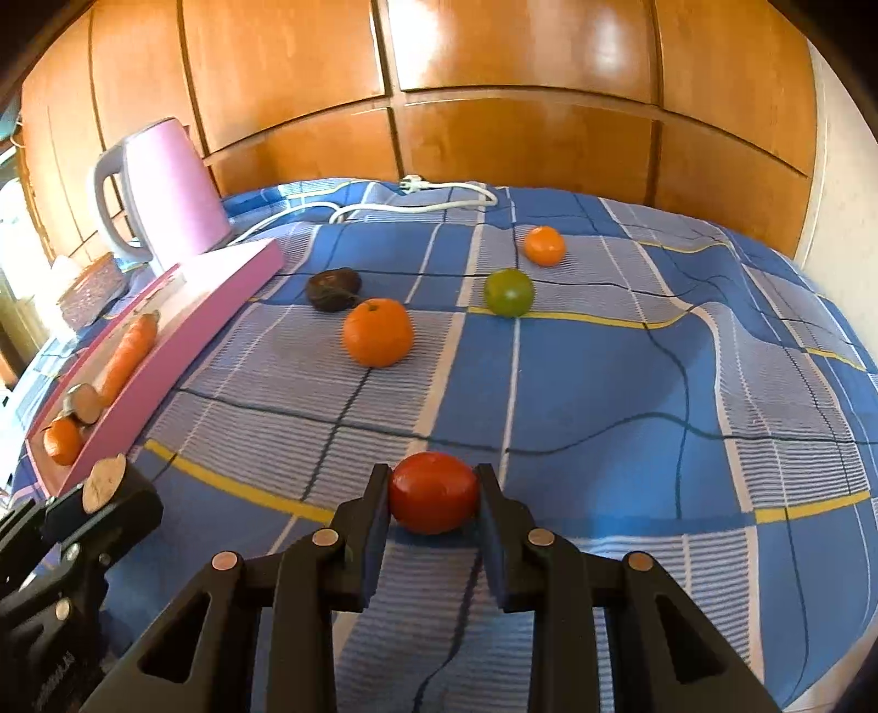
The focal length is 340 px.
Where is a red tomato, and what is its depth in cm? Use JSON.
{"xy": [434, 488], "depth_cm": 10.2}
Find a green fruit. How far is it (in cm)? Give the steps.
Pixel: (507, 288)
Opposite edges: (483, 292), (534, 292)
Span in pixels = 534 - 483 = 51 px
Physical span ≈ 3.2 cm
Depth = focal length · physical span / span in pixels = 340 · 3.2 / 51 = 21.3 cm
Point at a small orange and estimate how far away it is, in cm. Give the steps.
Pixel: (376, 330)
Opposite edges: (341, 332), (413, 332)
Span in pixels = 413 - 341 = 72 px
Physical span ≈ 3.9 cm
Depth = focal length · physical span / span in pixels = 340 · 3.9 / 72 = 18.4 cm
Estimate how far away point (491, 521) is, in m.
0.09
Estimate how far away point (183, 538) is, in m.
0.11
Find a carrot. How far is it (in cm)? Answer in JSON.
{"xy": [144, 335], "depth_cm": 21.9}
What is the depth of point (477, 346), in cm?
19.3
